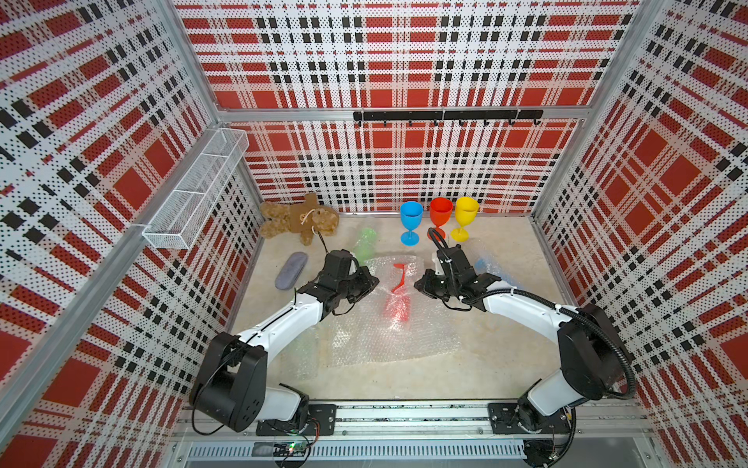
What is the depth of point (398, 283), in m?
0.890
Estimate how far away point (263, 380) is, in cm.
44.6
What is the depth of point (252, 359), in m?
0.423
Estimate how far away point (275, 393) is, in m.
0.552
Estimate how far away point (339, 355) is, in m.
0.831
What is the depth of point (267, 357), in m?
0.441
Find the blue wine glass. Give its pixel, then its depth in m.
(410, 238), 1.146 m
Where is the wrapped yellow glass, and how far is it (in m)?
(464, 216), 1.053 m
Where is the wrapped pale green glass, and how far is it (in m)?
(304, 351), 0.787 m
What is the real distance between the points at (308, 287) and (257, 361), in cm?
23.7
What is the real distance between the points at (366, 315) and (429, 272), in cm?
26.1
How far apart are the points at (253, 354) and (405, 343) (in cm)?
52.5
